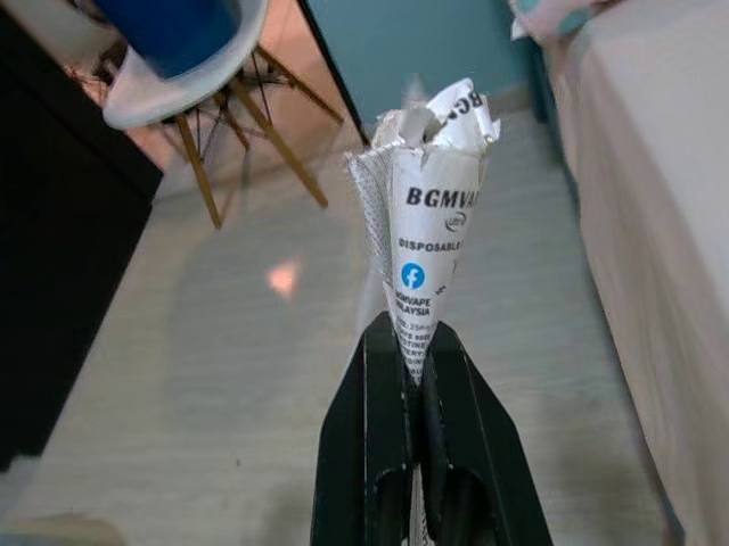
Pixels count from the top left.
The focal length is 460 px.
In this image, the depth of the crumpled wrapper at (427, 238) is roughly 2.8 inches.
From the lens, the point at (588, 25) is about 21.4 inches away.
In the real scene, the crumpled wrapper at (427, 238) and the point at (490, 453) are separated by 1.3 inches, point to point.
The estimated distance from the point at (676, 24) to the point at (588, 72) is 3.5 inches.
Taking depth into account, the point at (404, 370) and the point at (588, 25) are 24.1 inches apart.
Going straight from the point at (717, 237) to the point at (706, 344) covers 3.4 inches.
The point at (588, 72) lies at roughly 20.1 inches from the camera.
